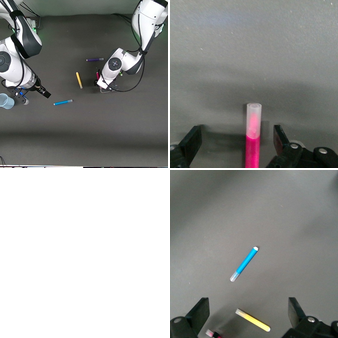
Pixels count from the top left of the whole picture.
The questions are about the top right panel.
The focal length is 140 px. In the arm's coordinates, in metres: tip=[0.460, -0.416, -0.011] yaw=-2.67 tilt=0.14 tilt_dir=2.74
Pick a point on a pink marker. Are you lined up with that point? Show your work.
Pink marker: pixel (252, 150)
Going straight down, the gripper lands at: (237, 135)
Offset right in the picture: about 0.016 m
Offset up in the picture: about -0.009 m
Picture right, in the arm's axes = (cos(yaw), sin(yaw)) = (cos(-2.67), sin(-2.67)) = (-0.891, -0.454)
Picture up, in the arm's axes = (-sin(yaw), cos(yaw)) = (0.454, -0.891)
Move = offset right * picture right + offset up * picture up = 0.016 * (-0.891, -0.454) + (-0.009) * (0.454, -0.891) = (-0.018, 0.001) m
Target = tip + move = (0.460, -0.416) + (-0.018, 0.001) = (0.442, -0.415) m
Length of the move = sqrt((-0.018)^2 + 0.001^2) = 0.018 m
Lined up (within 0.02 m)? 0.018 < 0.02, so yes
